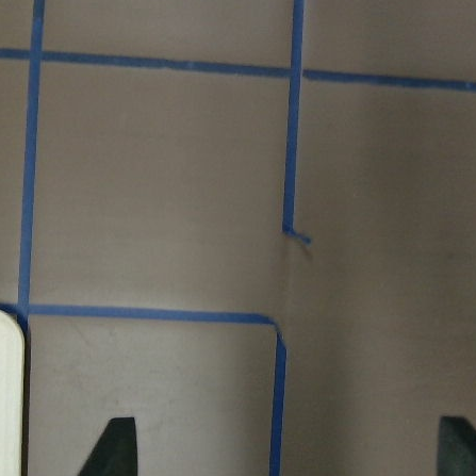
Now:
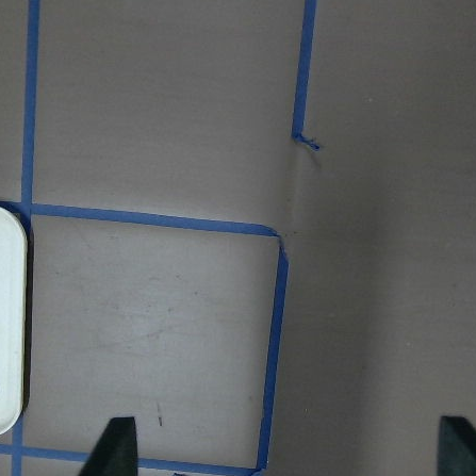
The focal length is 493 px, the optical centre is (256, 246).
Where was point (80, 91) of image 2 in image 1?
[77, 192]
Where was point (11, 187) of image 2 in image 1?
[7, 290]
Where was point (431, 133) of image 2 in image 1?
[414, 220]
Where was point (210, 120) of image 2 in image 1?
[204, 216]
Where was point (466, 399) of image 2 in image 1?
hidden
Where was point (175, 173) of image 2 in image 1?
[172, 267]
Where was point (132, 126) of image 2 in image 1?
[129, 224]
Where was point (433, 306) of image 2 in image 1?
[428, 383]
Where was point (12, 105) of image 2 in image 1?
[9, 209]
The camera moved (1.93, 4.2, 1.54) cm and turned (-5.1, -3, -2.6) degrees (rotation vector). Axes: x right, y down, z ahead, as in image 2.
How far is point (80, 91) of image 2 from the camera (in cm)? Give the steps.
In image 1: (77, 192)
Lens distortion: small
With the camera's turn undone = (77, 192) rotated by (5.1, 3, 2.6) degrees = (107, 141)
Shift in y = 141 - 91 = 50 px
Pixels from centre = 141 - 246 = -105 px
Depth = (focal length * move down - pixels from centre * move ahead) / shift = (493 * 4.2 - (-105) * 1.54) / 50 = (2070.6 - (-161.7)) / 50 = 2232.3 / 50 = 44.6 cm
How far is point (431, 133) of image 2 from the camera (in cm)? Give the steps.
In image 1: (414, 220)
Lens distortion: small
With the camera's turn undone = (414, 220) rotated by (5.1, 3, 2.6) degrees = (446, 183)
Shift in y = 183 - 133 = 50 px
Pixels from centre = 183 - 246 = -63 px
Depth = (focal length * move down - pixels from centre * move ahead) / shift = (493 * 4.2 - (-63) * 1.54) / 50 = (2070.6 - (-97.02)) / 50 = 2167.62 / 50 = 43.4 cm
